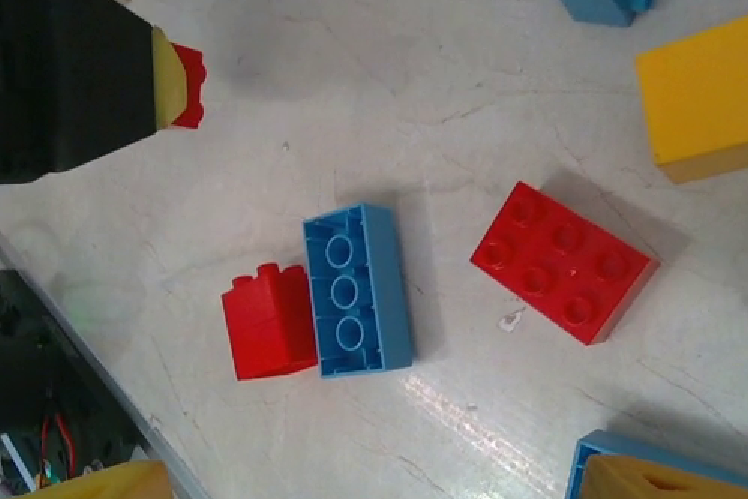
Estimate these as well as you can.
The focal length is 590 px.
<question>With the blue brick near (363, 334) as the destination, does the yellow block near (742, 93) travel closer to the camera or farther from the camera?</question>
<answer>Farther.</answer>
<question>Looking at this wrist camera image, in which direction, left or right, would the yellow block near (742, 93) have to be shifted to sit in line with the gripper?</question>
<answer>Left.</answer>
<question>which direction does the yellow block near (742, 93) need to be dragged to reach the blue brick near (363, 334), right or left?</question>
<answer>Left.</answer>
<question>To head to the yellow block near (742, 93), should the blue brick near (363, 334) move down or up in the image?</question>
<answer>Up.</answer>
